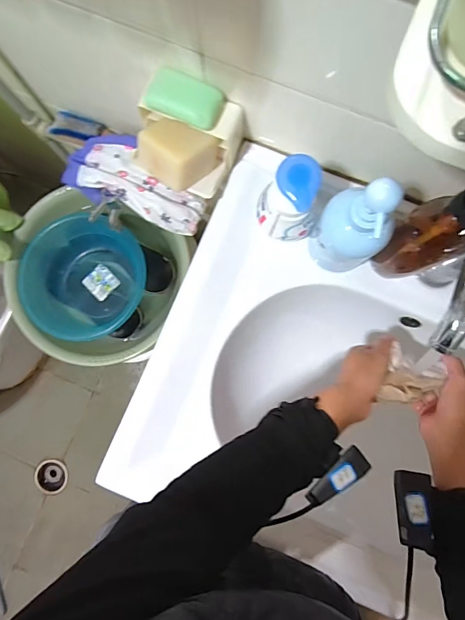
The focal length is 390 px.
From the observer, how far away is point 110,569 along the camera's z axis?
0.771ft

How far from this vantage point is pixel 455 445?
0.419 meters

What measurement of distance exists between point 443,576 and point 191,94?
554 millimetres

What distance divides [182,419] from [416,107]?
1.390 ft

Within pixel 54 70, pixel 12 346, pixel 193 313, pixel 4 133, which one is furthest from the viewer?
pixel 12 346

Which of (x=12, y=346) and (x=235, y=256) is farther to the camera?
(x=12, y=346)

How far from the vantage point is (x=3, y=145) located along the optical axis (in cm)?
115.3

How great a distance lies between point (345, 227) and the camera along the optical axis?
1.376 feet

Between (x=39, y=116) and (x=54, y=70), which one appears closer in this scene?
(x=54, y=70)

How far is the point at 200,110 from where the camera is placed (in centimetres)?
43.8

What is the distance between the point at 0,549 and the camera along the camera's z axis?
4.415 ft

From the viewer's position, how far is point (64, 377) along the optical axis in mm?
1356

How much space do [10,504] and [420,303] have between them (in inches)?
59.21

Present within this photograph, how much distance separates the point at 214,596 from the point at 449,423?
1.065ft

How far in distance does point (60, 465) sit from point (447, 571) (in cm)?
127.8

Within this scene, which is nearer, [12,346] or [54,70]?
[54,70]

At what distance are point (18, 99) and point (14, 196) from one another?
767 millimetres

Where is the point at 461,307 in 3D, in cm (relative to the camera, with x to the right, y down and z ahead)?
(24.4, -0.2, 41.9)

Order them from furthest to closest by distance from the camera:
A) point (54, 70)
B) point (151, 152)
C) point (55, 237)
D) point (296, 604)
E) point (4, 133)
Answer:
point (4, 133) > point (55, 237) > point (54, 70) > point (151, 152) > point (296, 604)

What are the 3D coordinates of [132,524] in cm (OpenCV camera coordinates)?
(-7.7, 16.5, 30.3)

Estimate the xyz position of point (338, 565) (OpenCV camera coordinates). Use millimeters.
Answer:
(127, 306, 472)

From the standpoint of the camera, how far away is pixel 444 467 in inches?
16.42

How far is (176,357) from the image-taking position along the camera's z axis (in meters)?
0.514
